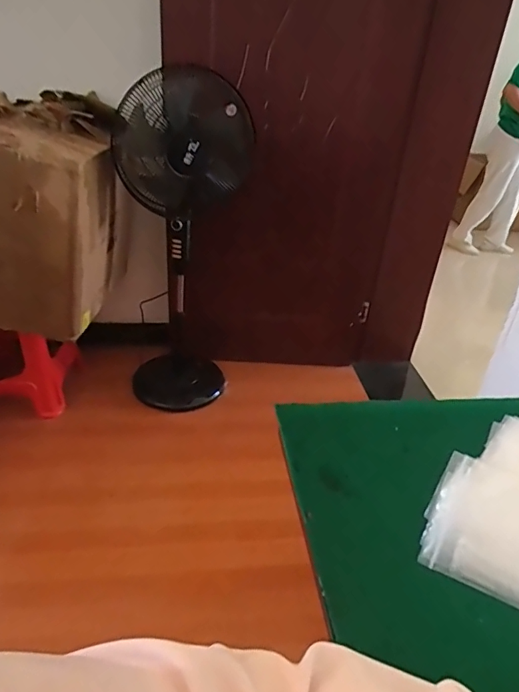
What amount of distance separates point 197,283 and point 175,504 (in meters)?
0.76

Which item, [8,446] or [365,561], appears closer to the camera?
[365,561]

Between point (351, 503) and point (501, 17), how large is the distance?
162.4cm

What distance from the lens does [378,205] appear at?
1764mm

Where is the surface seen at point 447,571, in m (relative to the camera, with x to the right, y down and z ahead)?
(0.186, 0.224, 0.478)

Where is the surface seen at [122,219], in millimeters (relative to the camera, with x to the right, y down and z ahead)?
(-439, -407, 1543)

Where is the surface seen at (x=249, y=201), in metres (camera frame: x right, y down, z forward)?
(-0.034, -0.478, 1.596)

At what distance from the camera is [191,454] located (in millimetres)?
1632

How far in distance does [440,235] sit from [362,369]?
64.4 centimetres

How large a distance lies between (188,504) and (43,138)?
1091 millimetres

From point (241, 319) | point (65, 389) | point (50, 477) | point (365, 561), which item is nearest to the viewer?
point (365, 561)

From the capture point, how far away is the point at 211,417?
176.4 centimetres

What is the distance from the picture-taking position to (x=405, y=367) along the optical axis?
210.3 centimetres

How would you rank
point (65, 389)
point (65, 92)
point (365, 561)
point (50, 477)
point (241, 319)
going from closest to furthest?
point (365, 561) → point (65, 92) → point (50, 477) → point (65, 389) → point (241, 319)

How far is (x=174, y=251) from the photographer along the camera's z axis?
1.54 meters

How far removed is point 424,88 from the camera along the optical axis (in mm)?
1551

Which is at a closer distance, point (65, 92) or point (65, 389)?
point (65, 92)

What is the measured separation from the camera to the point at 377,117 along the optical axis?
5.286 ft

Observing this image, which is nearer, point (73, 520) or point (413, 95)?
point (73, 520)

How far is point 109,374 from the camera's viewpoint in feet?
5.92

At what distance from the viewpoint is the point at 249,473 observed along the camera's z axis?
1552mm

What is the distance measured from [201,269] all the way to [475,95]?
1.08m

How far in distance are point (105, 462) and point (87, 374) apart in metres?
0.36
